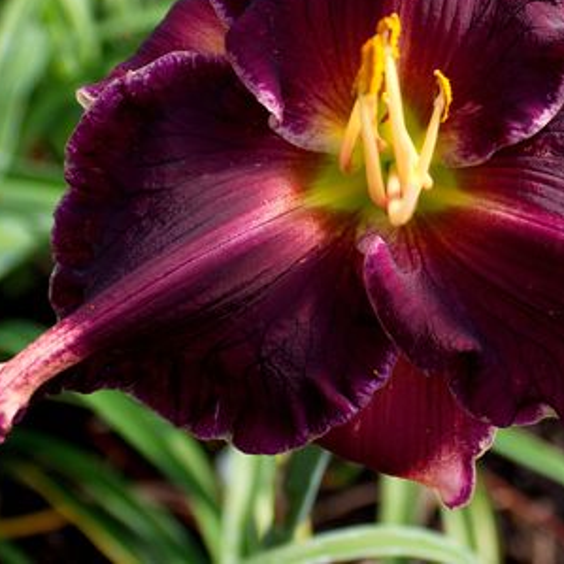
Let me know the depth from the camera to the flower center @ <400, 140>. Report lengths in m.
Roughly 0.281 metres.

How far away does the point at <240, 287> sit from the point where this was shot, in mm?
About 278 millimetres.

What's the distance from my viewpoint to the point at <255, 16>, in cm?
About 28.3 centimetres.

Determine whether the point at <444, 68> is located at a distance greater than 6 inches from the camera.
Yes.

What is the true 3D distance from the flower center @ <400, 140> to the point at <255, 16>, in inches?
It comes to 1.3 inches.

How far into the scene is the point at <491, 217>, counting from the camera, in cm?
Looks like 28.7 centimetres.

